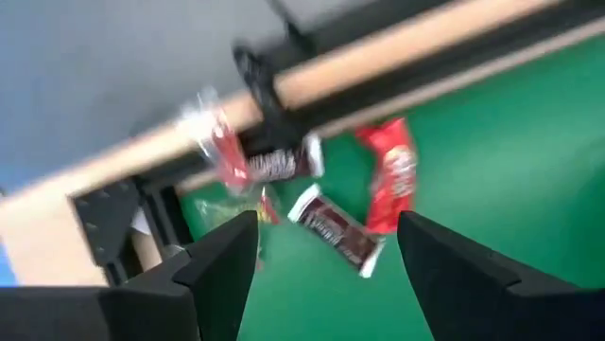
farther from camera: the surface at (x=70, y=259) than the surface at (x=407, y=87)?
Answer:
yes
How much depth separates the surface at (x=522, y=158) from the surface at (x=117, y=157) in cm? Reply in plain English.
Answer:
4.1 centimetres behind.
From the camera's point of view, is the surface at (x=556, y=238) or the surface at (x=529, y=305) farther away? Reply in plain English.
Answer:
The surface at (x=556, y=238), by depth.
Compute the depth of the surface at (x=482, y=196) in camera coordinates. Give it in cm. Reply in plain English.
Answer:
I'd say 21.5 centimetres.
